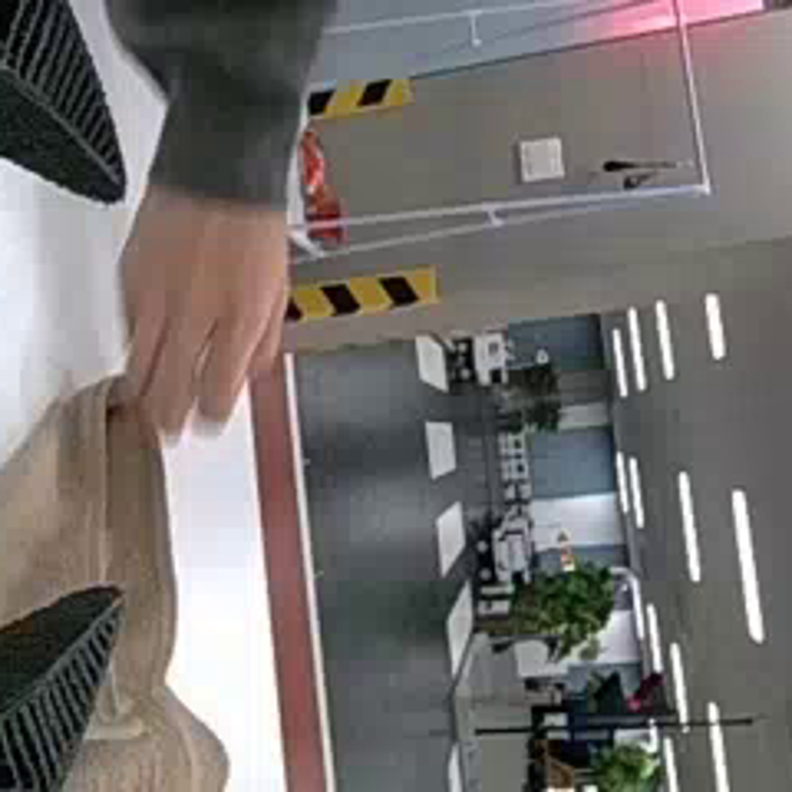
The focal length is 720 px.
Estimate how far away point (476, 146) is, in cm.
222.6
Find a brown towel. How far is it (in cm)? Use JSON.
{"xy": [64, 529], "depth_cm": 36.8}
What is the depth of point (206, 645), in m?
0.530
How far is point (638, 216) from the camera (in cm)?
211.6
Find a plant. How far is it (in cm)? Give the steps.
Pixel: (562, 602)
Edge pixels: (516, 619), (612, 609)
Size in pixels = sqrt((612 - 516)^2 + (619 - 609)^2) = 97 px
Physical size ≈ 121.2 cm
Distance = focal length * physical size / size in pixels = 720 * 121.2 / 97 = 899.6 cm
